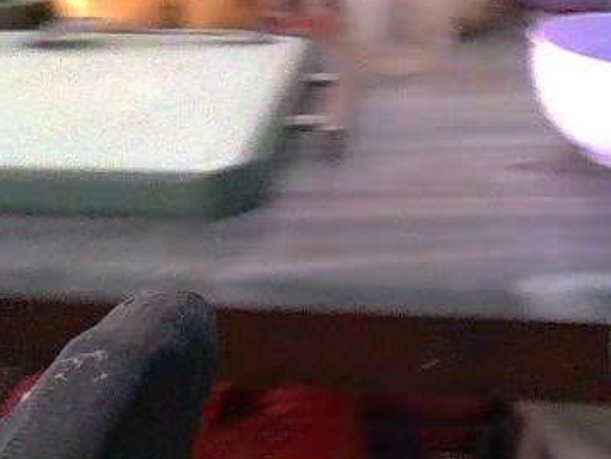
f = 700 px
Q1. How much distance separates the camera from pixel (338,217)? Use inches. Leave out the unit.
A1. 12.2

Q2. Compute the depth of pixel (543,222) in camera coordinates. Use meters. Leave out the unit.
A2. 0.300

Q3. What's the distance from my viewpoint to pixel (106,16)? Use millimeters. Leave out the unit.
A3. 569

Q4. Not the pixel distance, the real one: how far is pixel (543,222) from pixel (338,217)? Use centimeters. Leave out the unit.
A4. 9.1

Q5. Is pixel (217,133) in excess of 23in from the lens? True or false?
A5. false

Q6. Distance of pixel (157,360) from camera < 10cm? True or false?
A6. true

